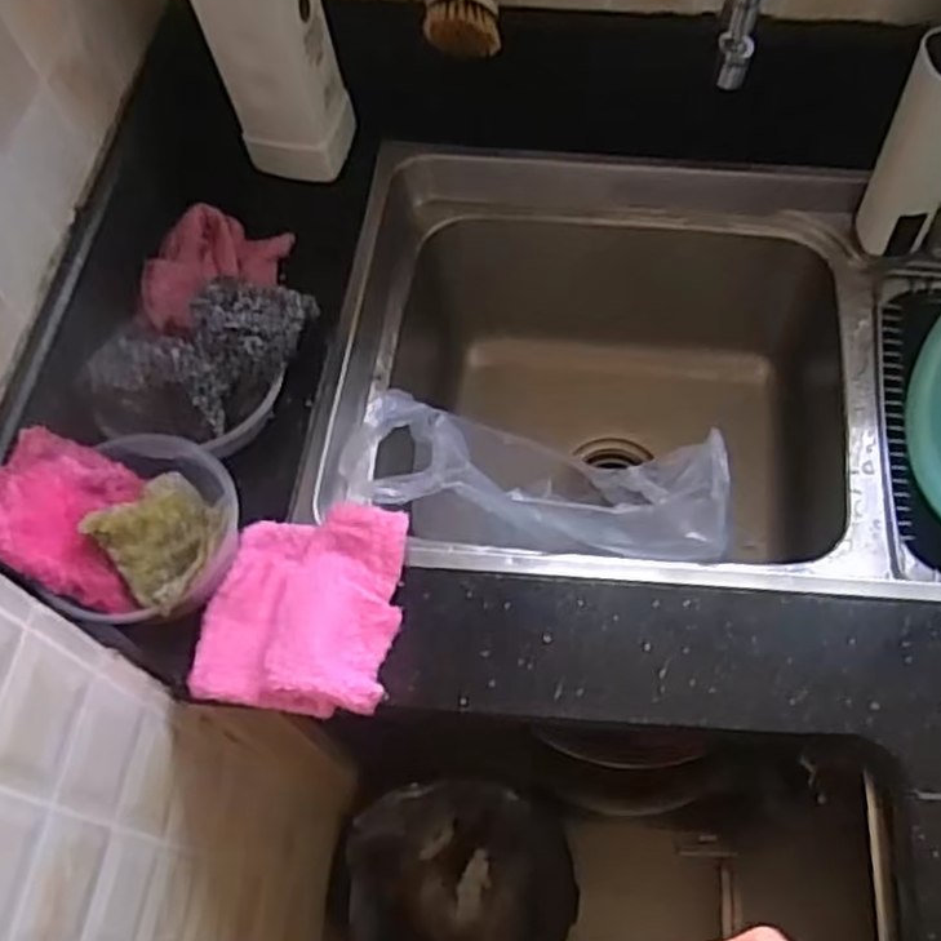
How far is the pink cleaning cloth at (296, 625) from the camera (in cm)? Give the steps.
Edge pixels: (203, 616), (401, 616)
Actual span ≈ 13.7 cm
Span in the image = 401 - 203 = 198 px
Focal length ≈ 920 px
Distance = focal length · actual span / span in the image = 920 · 13.7 / 198 = 63.7 cm
